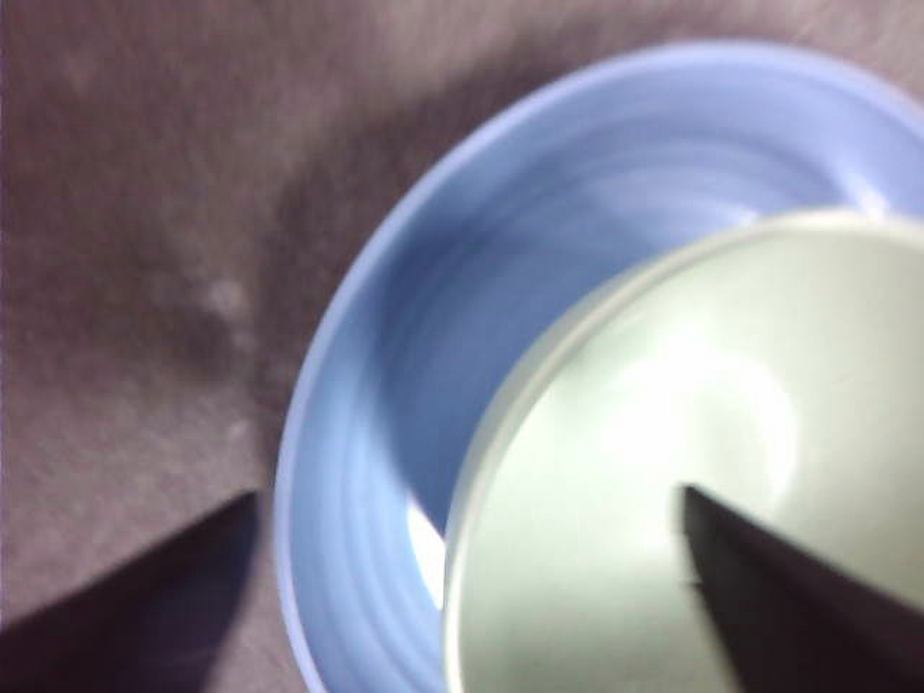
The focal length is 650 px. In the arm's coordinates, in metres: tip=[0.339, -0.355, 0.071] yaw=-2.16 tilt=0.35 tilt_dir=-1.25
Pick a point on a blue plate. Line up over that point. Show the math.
Blue plate: at (653, 150)
Spot straight below the gripper: (464, 485)
Error right in the picture ≈ 0.050 m
Error up in the picture ≈ 0.073 m
Picture right, in the arm's axes = (cos(yaw), sin(yaw)) = (cos(-2.16), sin(-2.16)) = (-0.556, -0.831)
Picture up, in the arm's axes = (-sin(yaw), cos(yaw)) = (0.831, -0.556)
Move = error right · picture right + error up · picture up = 0.050 · (-0.556, -0.831) + 0.073 · (0.831, -0.556) = (0.033, -0.082) m
New position = tip + move = (0.339, -0.355) + (0.033, -0.082) = (0.372, -0.437) m
Length of the move = √(0.033² + (-0.082)²) = 0.088 m
Lined up already (within 0.02 m)? 0.088 ≥ 0.02, so no
